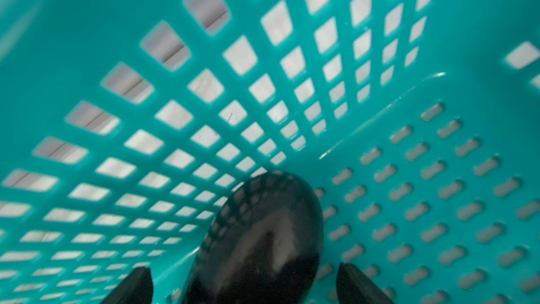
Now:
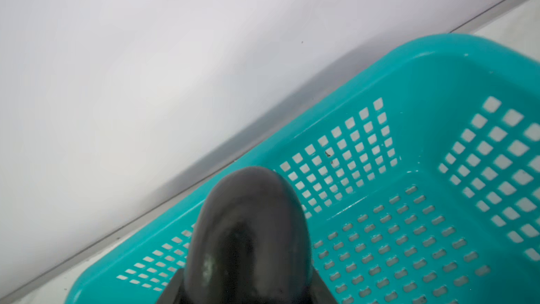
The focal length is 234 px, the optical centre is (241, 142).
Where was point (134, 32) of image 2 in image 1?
out of view
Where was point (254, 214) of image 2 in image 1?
moved
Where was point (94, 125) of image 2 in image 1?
out of view
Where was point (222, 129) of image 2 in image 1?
hidden
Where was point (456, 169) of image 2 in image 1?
out of view
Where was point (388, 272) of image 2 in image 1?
[393, 273]
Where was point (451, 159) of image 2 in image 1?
out of view
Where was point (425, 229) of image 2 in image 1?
[458, 184]
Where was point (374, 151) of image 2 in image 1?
[388, 25]
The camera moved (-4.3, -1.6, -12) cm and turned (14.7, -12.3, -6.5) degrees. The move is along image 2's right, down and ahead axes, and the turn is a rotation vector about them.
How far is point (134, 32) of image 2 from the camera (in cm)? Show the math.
Same point in image 1: out of view, so can't triangulate
Depth by eye ≈ 17.6 cm
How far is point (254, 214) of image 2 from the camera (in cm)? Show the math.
Same point in image 1: it moved, so can't triangulate
Depth by eye ≈ 6.6 cm
